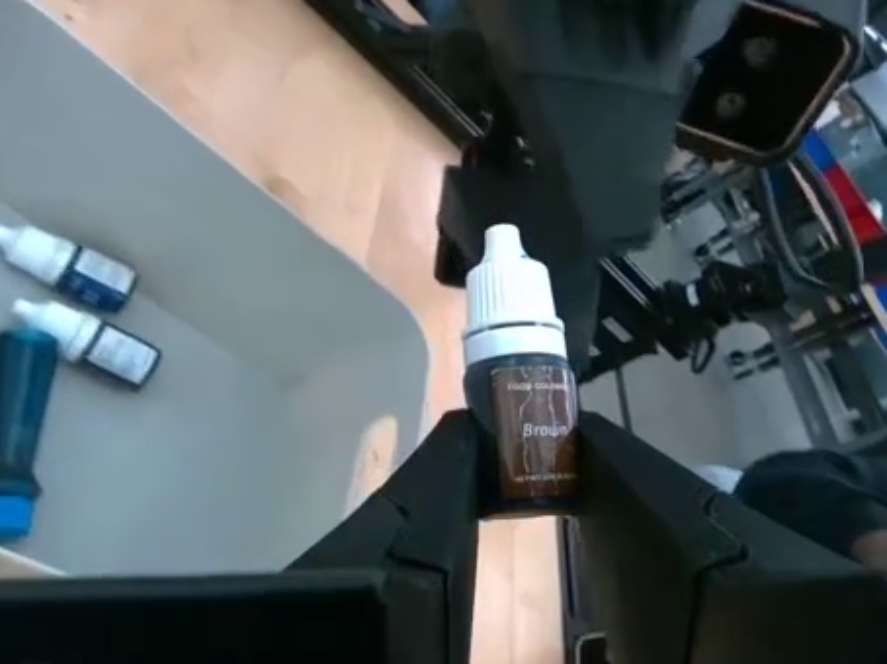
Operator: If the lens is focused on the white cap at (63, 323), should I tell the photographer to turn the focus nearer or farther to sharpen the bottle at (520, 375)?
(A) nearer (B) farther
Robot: (A) nearer
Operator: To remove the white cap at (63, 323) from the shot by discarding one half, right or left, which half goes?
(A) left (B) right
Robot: (A) left
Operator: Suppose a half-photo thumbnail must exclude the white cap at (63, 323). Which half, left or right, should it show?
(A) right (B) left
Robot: (A) right
